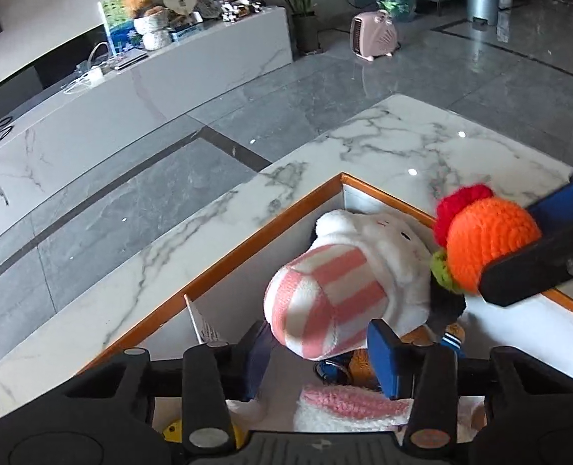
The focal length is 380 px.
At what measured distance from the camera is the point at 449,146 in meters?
0.446

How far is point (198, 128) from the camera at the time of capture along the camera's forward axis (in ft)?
4.656

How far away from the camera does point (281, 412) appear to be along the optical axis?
10.03 inches

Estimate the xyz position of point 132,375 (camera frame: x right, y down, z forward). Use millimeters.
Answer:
(-39, 35, 84)

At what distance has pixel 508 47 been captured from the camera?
1735 millimetres

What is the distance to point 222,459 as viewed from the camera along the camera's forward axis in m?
0.054

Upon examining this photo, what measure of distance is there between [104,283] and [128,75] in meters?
1.204

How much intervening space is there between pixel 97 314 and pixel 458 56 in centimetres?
194.7

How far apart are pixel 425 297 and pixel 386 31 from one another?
1759 mm

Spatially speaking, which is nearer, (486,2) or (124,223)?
(124,223)

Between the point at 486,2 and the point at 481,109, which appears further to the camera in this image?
the point at 486,2

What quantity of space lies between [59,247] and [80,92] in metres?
0.605

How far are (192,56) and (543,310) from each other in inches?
61.64

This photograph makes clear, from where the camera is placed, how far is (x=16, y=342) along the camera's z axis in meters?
0.837

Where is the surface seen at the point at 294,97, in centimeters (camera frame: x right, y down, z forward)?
(2.6, -55.3, 147.7)

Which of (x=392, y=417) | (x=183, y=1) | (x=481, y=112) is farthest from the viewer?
(x=183, y=1)

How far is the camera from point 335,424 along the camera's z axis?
183 millimetres

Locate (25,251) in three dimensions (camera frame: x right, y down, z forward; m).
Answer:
(-0.922, 0.062, 1.097)

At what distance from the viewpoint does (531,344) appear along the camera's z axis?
19.2 cm

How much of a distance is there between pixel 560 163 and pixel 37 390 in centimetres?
66.5

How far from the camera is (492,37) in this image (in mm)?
1853

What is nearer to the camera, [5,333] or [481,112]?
[5,333]

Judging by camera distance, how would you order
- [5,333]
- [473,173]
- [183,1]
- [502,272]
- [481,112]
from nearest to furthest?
[502,272]
[473,173]
[5,333]
[481,112]
[183,1]
